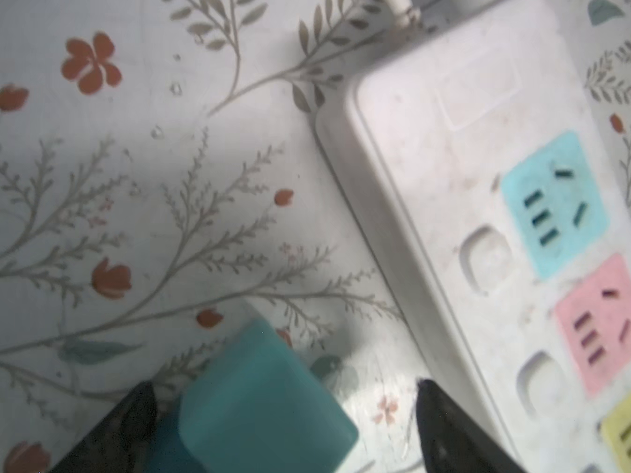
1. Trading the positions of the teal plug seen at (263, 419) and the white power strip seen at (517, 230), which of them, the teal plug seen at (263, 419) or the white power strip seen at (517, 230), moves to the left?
the white power strip
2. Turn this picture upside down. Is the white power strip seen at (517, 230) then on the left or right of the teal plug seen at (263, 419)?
left
